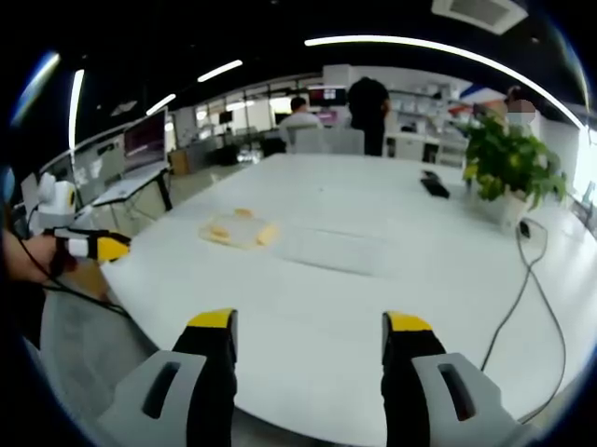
the spot at (246, 381) depth (from camera):
0.169 meters
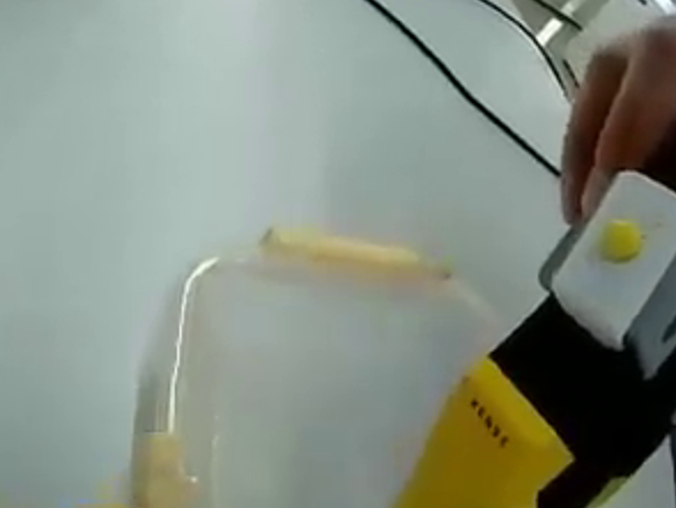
the spot at (44, 483) depth (from camera):
0.135 meters
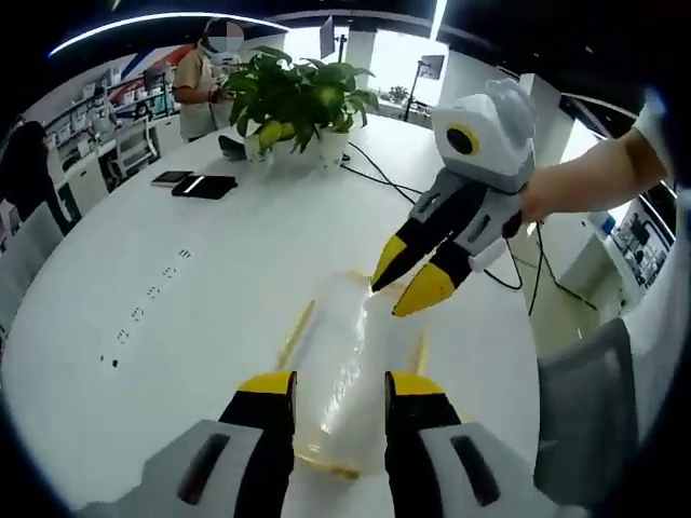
the spot at (231, 134) depth (from camera):
0.779 meters
